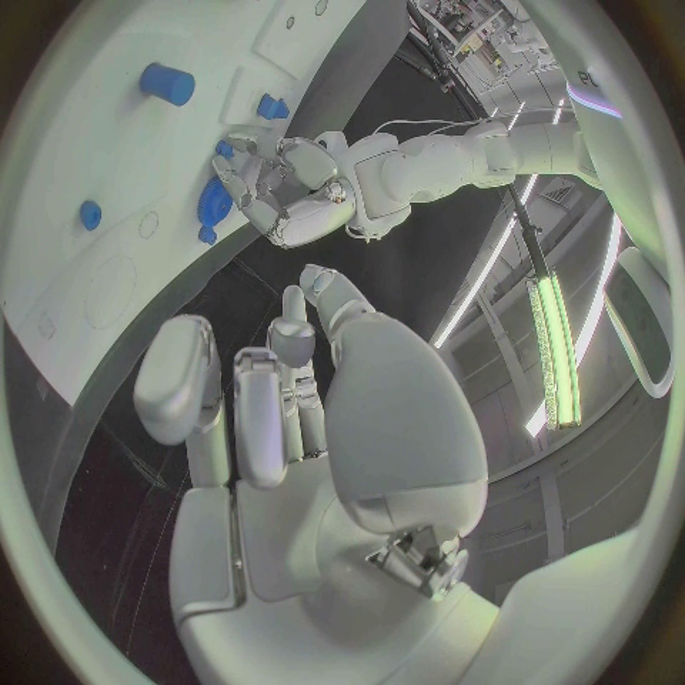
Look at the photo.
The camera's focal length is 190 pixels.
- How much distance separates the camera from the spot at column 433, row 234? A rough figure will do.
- 40 in
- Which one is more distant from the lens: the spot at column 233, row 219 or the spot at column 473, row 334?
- the spot at column 473, row 334
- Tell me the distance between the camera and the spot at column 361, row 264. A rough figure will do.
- 42 in
